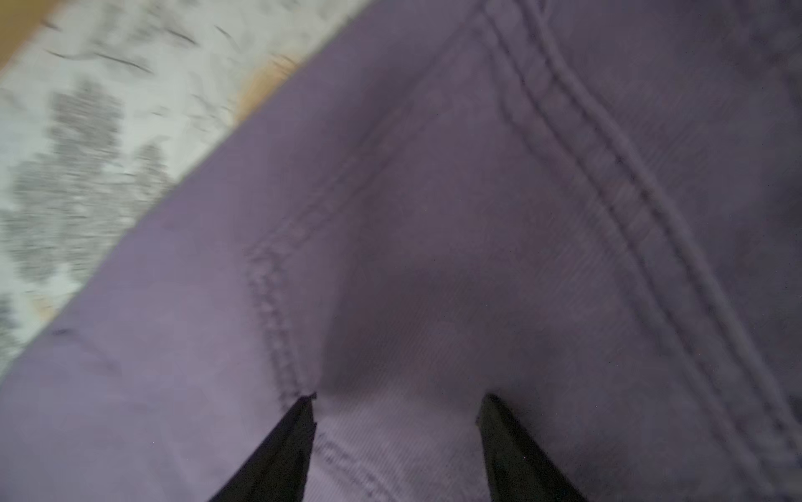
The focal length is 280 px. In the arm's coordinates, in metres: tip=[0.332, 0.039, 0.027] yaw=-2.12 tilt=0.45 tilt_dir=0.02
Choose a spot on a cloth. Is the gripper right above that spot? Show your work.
Cloth: at (438, 204)
Going straight down, the gripper lands at: (405, 395)
Offset right in the image ≈ 0.011 m
Offset up in the image ≈ 0.066 m
Image right, in the arm's axes = (cos(yaw), sin(yaw)) = (cos(-2.12), sin(-2.12)) = (-0.522, -0.853)
Image up, in the arm's axes = (-sin(yaw), cos(yaw)) = (0.853, -0.522)
Move = offset right * image right + offset up * image up = 0.011 * (-0.522, -0.853) + 0.066 * (0.853, -0.522) = (0.051, -0.044) m
Target = tip + move = (0.332, 0.039) + (0.051, -0.044) = (0.383, -0.005) m
Distance to move = sqrt(0.051^2 + (-0.044)^2) = 0.067 m
Lined up (within 0.02 m)? 0.067 >= 0.02, so no
